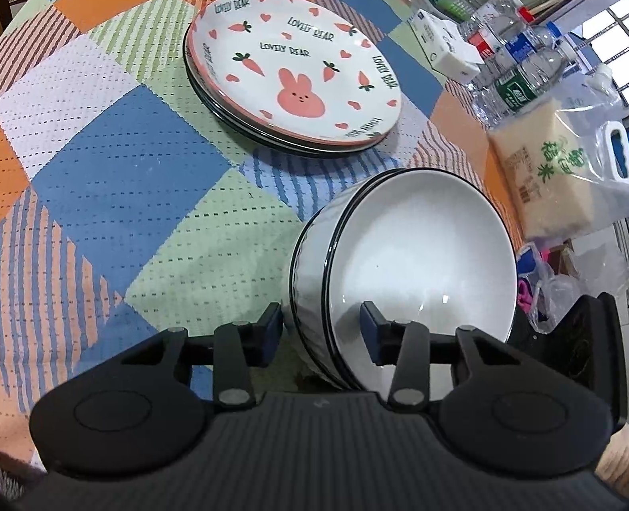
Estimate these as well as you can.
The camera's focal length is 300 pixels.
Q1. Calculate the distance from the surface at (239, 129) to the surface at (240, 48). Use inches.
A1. Around 4.0 in.

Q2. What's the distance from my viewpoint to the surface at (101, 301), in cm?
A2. Its depth is about 15.1 cm.

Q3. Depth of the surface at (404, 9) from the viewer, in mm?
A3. Close to 448 mm.

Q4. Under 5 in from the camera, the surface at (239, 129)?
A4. no

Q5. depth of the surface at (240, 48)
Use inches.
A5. The surface at (240, 48) sits about 8.2 in away.

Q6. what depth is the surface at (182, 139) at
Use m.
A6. Around 0.199 m.

